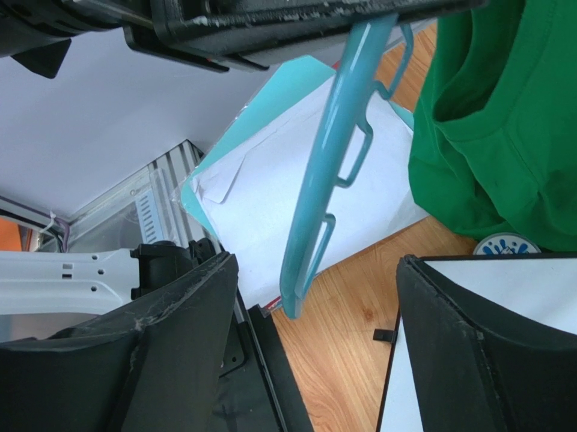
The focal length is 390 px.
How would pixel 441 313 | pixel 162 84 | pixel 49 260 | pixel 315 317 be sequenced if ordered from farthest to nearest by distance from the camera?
pixel 162 84 > pixel 315 317 > pixel 49 260 > pixel 441 313

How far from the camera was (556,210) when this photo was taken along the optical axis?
309 millimetres

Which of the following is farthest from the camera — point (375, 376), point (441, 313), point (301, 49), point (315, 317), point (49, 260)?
point (315, 317)

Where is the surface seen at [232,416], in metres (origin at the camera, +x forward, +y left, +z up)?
(0.484, 0.068, -0.248)

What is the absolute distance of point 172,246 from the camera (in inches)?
17.98

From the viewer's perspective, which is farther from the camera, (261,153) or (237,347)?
(261,153)

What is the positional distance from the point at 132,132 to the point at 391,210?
451 mm

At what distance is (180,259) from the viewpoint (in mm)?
456

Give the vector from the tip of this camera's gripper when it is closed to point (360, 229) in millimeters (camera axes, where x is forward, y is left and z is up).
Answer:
(339, -82, -1)

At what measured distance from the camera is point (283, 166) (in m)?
0.559

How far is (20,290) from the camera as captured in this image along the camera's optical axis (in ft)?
1.200

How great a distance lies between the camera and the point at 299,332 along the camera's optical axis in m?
0.489

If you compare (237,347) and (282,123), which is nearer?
(237,347)

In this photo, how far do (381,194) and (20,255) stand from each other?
394 mm

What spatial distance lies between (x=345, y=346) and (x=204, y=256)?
247 mm

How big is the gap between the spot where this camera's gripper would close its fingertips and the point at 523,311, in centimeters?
23.5

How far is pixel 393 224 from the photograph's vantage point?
0.476 meters

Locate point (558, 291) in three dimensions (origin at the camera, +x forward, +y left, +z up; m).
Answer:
(0.274, -0.202, -0.057)

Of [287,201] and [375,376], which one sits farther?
[287,201]

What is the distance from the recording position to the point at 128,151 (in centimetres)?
69.3

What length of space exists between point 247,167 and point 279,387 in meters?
0.303

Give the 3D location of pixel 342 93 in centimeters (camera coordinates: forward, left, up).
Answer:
(11.3, -1.6, 3.6)

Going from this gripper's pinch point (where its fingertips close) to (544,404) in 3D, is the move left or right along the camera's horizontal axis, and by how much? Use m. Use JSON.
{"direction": "right", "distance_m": 0.027}

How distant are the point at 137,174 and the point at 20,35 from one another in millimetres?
608

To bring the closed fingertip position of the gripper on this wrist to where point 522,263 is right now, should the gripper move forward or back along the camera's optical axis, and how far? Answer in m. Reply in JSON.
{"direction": "forward", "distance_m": 0.158}

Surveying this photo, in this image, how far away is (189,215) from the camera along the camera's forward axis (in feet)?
2.121

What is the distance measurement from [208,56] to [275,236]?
0.414 m
